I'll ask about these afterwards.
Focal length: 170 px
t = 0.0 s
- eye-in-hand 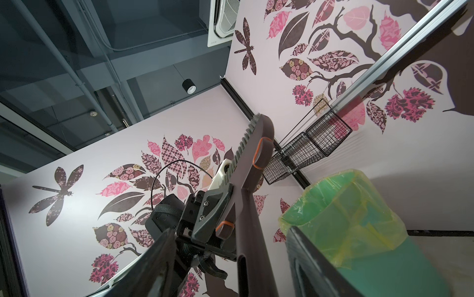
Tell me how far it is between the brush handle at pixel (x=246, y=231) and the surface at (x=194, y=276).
roughly 643 millimetres
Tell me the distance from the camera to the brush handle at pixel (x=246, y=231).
roughly 119 millimetres
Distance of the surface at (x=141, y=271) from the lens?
roughly 65 millimetres
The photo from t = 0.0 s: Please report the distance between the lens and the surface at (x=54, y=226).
roughly 594 millimetres
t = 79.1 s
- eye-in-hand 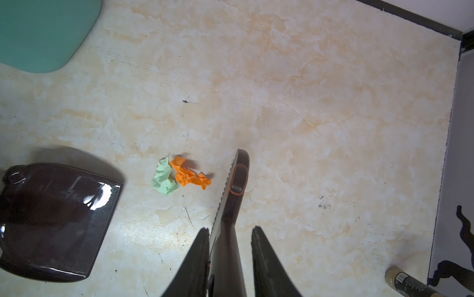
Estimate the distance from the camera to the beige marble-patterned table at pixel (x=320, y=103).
roughly 335 millimetres
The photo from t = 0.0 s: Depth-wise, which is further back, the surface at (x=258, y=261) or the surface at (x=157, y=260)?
the surface at (x=258, y=261)
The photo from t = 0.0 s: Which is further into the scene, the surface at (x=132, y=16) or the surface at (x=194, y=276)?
the surface at (x=132, y=16)
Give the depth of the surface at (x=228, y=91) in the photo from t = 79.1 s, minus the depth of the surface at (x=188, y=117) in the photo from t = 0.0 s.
-554 millimetres
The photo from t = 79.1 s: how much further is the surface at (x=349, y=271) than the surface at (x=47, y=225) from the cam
roughly 62 millimetres
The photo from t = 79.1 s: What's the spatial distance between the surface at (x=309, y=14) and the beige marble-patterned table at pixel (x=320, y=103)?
roughly 171 millimetres
